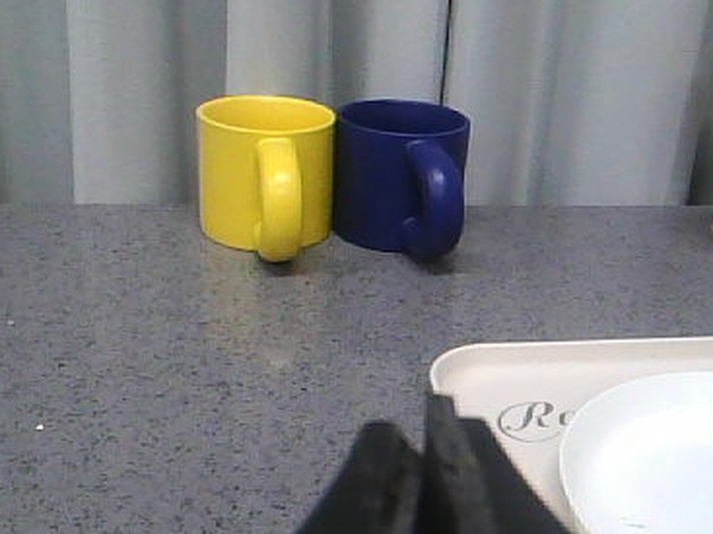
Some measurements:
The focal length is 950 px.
Is it the surface at <302, 519> or the surface at <8, 20> that's closer to the camera?
The surface at <302, 519>
Along the optical axis, what's the offset from the surface at <319, 136> to the surface at <488, 210>? In millimeters, please.
105 millimeters
For this image, determine the depth of the surface at <35, 292>. In millimeters, please.
552 millimeters
how about the surface at <309, 459>, is it farther than 800 millimeters from the camera
(yes/no)
No
